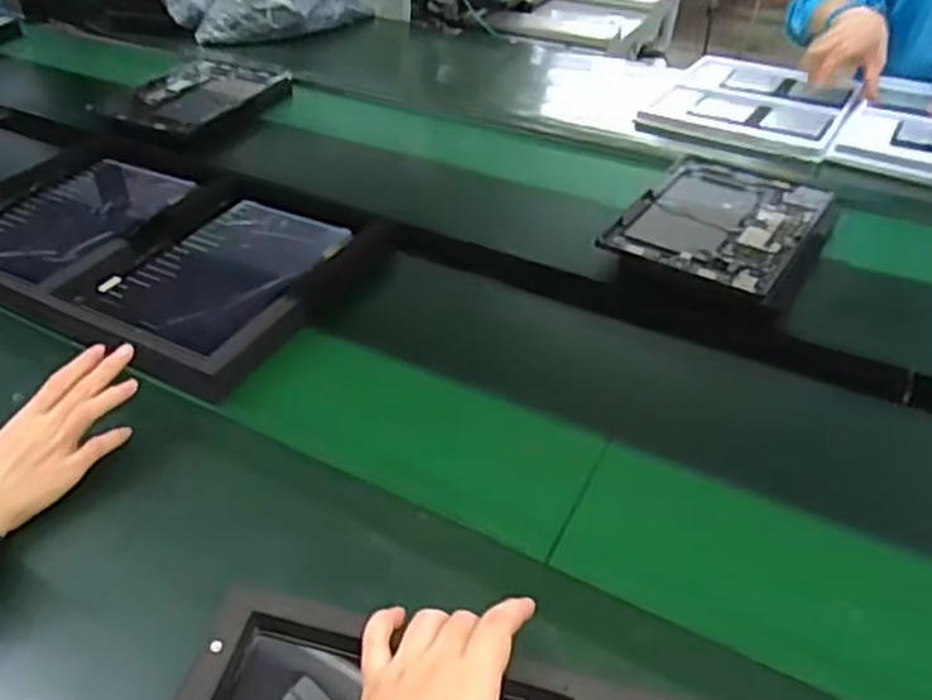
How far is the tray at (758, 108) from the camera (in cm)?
113.1
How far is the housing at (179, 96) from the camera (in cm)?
110.6
